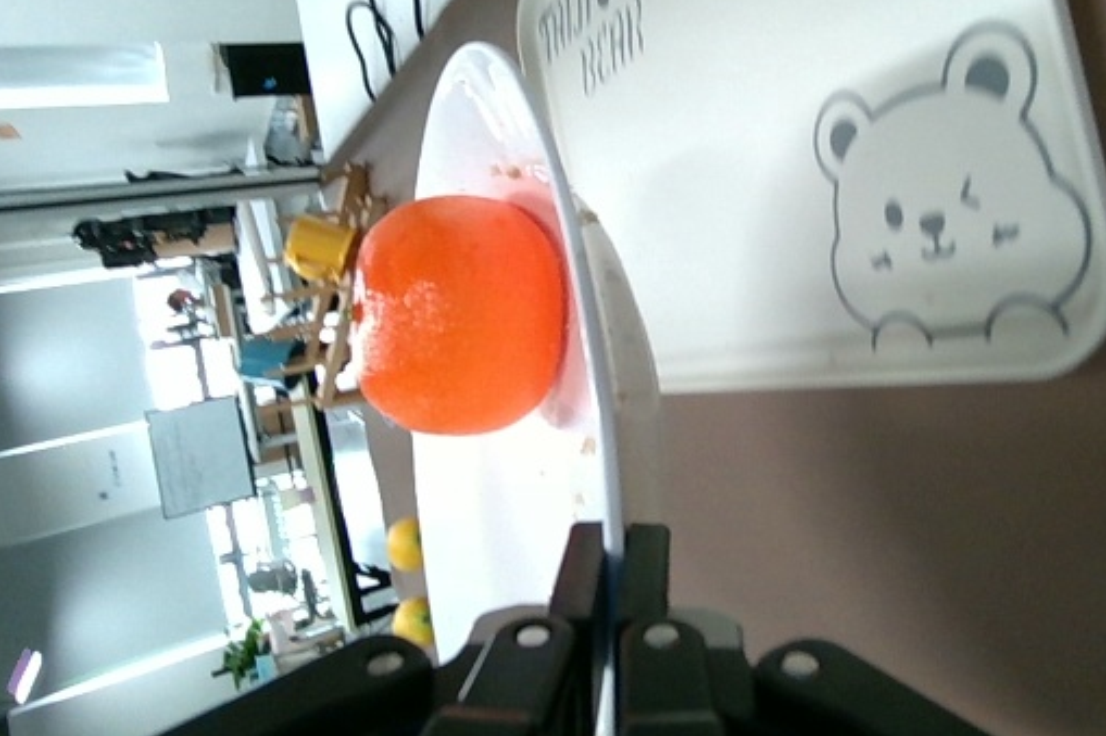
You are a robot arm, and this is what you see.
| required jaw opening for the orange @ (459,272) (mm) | 54 |
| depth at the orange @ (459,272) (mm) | 216 |
